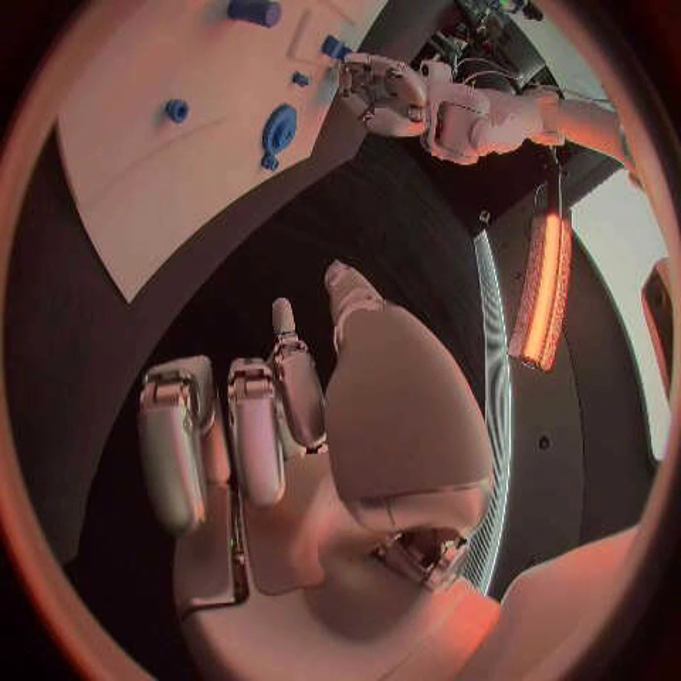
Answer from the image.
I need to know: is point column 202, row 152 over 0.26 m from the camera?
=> No.
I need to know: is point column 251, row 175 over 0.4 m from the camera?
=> No.
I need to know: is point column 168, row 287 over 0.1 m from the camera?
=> Yes.
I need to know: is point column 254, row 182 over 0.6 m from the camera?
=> No.
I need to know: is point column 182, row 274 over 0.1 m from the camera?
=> Yes.
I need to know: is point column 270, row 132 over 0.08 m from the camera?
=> Yes.
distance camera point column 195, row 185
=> Approx. 0.142 m.
